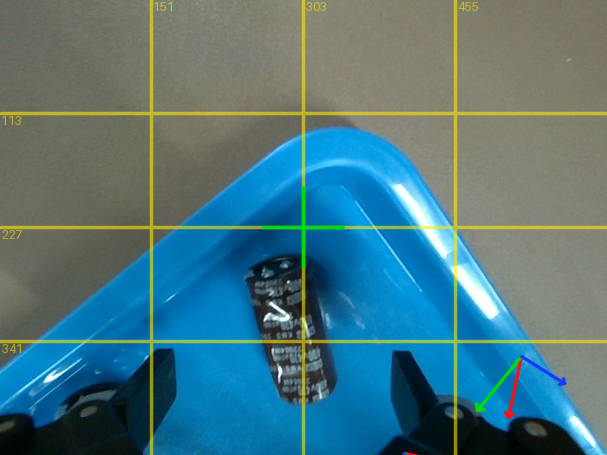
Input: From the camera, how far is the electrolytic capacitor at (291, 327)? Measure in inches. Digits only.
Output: 5.9
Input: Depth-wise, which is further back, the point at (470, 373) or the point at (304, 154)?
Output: point at (470, 373)
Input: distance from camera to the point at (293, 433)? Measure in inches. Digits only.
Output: 7.8
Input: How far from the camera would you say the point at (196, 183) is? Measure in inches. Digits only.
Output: 6.4
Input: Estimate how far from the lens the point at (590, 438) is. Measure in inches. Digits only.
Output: 6.6
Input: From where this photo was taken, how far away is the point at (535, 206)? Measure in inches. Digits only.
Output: 6.8
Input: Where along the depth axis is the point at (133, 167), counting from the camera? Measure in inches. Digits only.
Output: 6.3
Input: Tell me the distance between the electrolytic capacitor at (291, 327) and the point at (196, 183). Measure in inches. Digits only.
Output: 2.9
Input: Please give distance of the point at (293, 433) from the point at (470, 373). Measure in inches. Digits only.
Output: 3.9
